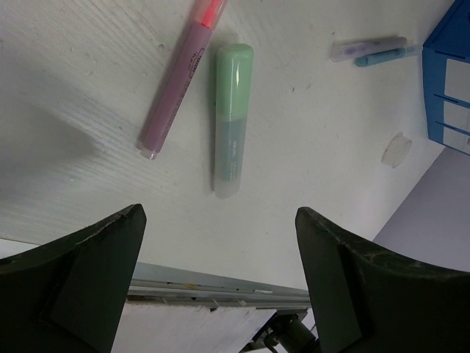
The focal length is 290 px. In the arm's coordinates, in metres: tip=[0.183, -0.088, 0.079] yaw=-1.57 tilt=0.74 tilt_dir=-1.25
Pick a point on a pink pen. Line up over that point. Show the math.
Pink pen: pixel (209, 11)
Spot straight below the gripper: (157, 157)
Gap right in the picture ~ 0.041 m
Gap up in the picture ~ 0.081 m
Picture right, in the arm's axes = (cos(yaw), sin(yaw)) = (cos(-1.57), sin(-1.57)) = (0.001, -1.000)
Picture up, in the arm's axes = (-sin(yaw), cos(yaw)) = (1.000, 0.001)
Move = gap right * picture right + gap up * picture up = 0.041 * (0.001, -1.000) + 0.081 * (1.000, 0.001) = (0.081, -0.041) m
Target = tip + move = (0.183, -0.088) + (0.081, -0.041) = (0.264, -0.129) m
Distance to move = sqrt(0.081**2 + (-0.041)**2) = 0.091 m
Lined up before the move (within 0.02 m)? 0.091 >= 0.02, so no
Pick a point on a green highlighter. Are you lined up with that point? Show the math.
Green highlighter: pixel (236, 58)
Spot straight below the gripper: (157, 157)
Gap right in the picture ~ 0.051 m
Gap up in the picture ~ 0.057 m
Picture right, in the arm's axes = (cos(yaw), sin(yaw)) = (cos(-1.57), sin(-1.57)) = (0.001, -1.000)
Picture up, in the arm's axes = (-sin(yaw), cos(yaw)) = (1.000, 0.001)
Move = gap right * picture right + gap up * picture up = 0.051 * (0.001, -1.000) + 0.057 * (1.000, 0.001) = (0.057, -0.051) m
Target = tip + move = (0.183, -0.088) + (0.057, -0.051) = (0.240, -0.139) m
Distance to move = sqrt(0.057**2 + (-0.051)**2) = 0.076 m
Lined up (within 0.02 m)? 0.076 >= 0.02, so no
